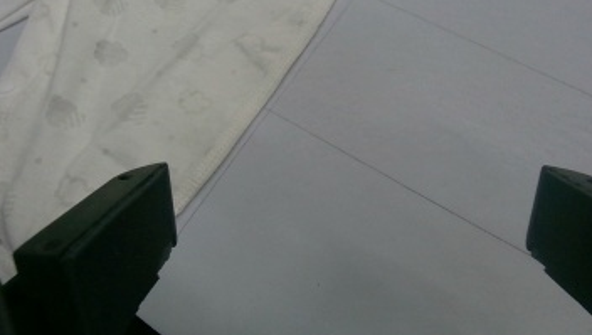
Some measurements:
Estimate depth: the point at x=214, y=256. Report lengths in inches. The depth is 6.4 in.
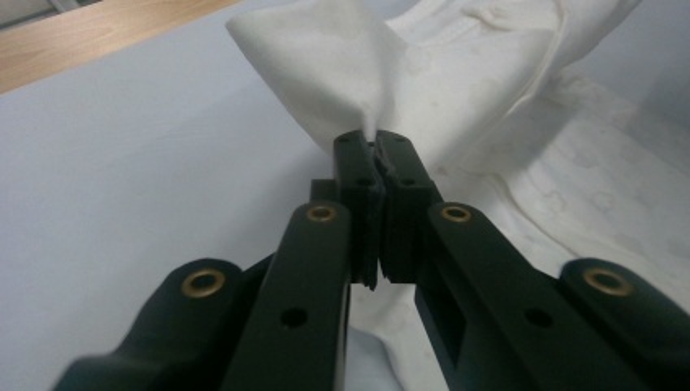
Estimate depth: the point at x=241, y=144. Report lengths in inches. The depth is 8.4 in.
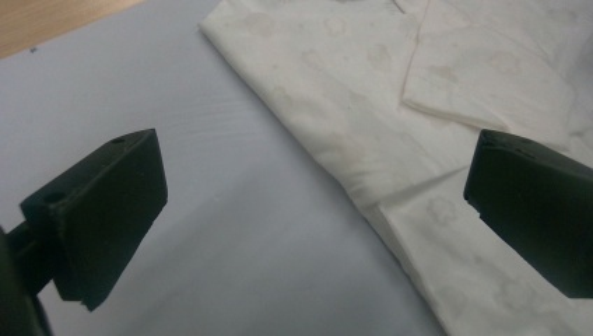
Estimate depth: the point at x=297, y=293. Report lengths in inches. The depth is 5.1 in.
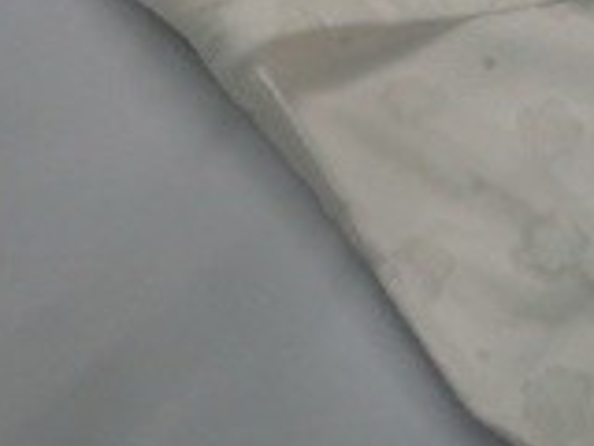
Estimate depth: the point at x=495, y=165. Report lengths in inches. The depth is 7.0 in.
